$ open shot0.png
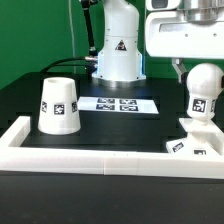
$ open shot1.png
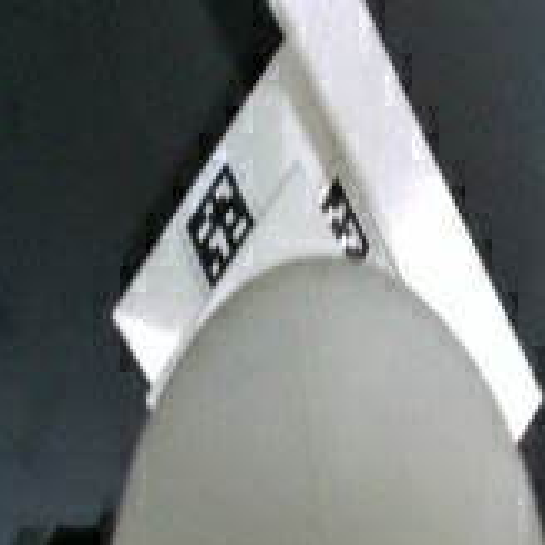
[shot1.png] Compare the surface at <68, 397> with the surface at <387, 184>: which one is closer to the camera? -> I'd say the surface at <387, 184>.
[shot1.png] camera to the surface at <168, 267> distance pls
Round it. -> It's roughly 19 cm from the lens.
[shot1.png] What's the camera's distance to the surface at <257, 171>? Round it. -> Approximately 19 cm.
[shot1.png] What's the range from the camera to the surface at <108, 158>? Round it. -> 20 cm from the camera.
